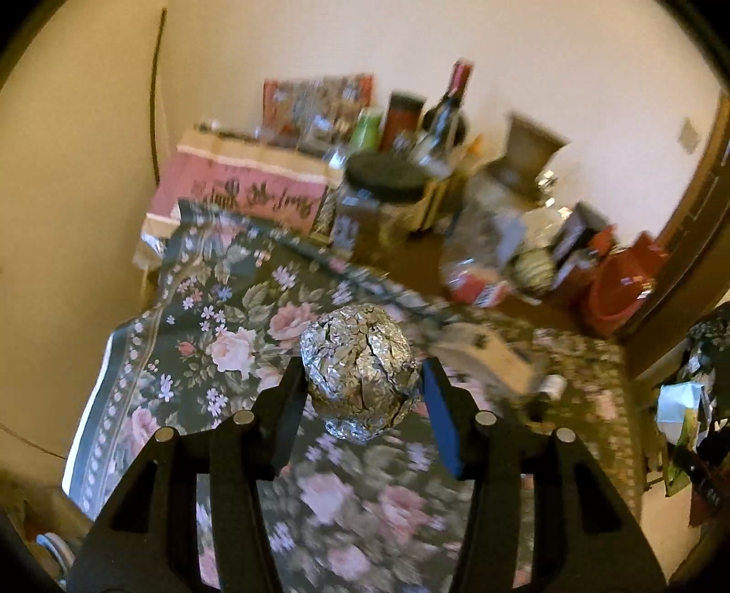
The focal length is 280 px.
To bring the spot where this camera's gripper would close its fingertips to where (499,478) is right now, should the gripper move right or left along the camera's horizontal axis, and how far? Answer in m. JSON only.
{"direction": "right", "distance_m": 0.031}

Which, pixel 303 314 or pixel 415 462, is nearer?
pixel 415 462

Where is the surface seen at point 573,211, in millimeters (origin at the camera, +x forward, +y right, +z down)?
(376, 366, -144)

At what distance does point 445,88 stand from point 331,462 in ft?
2.032

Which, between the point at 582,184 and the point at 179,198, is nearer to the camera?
the point at 179,198

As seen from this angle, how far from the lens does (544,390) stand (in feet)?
0.888

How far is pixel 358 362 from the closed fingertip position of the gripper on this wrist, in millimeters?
29

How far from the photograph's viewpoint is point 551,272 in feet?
1.195

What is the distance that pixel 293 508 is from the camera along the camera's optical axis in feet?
0.586

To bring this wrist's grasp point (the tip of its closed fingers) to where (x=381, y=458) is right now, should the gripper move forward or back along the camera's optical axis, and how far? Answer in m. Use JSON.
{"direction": "forward", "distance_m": 0.090}

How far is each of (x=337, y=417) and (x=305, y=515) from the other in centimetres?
15.8

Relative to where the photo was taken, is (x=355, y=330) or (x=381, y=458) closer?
(x=355, y=330)

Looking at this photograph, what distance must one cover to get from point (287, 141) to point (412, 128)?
19.7 cm

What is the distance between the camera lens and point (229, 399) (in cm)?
22.9

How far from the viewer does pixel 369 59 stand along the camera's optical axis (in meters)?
0.406

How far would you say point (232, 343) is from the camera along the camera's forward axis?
0.264 m

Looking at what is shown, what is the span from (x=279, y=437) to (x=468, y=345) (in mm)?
245

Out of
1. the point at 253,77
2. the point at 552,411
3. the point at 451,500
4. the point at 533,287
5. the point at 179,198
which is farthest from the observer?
the point at 253,77

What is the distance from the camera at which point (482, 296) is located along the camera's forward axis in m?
0.323

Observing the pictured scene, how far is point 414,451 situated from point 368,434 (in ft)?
0.487

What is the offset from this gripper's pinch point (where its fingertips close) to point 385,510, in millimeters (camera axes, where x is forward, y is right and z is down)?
(58, 18, 153)

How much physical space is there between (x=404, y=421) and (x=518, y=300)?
25.5 cm

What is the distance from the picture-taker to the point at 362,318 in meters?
0.120

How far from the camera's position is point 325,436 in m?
0.227

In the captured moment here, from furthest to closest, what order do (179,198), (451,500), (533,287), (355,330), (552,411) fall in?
(533,287)
(179,198)
(552,411)
(451,500)
(355,330)

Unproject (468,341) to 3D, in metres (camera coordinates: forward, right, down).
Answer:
(0.279, 0.109, 0.050)

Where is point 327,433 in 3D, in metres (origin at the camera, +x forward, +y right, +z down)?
(0.229, -0.034, 0.126)
